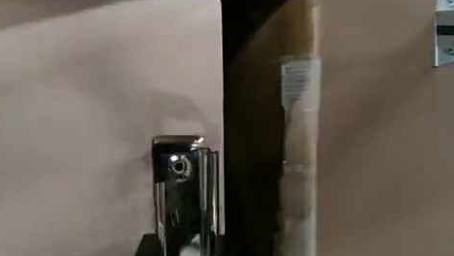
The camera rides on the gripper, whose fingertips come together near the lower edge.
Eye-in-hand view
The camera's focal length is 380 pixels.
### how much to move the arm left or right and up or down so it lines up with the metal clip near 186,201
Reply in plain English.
0.1 centimetres to the left and 2.4 centimetres up in the gripper's frame.

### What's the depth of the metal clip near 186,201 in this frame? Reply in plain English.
It's roughly 14.9 centimetres from the lens.

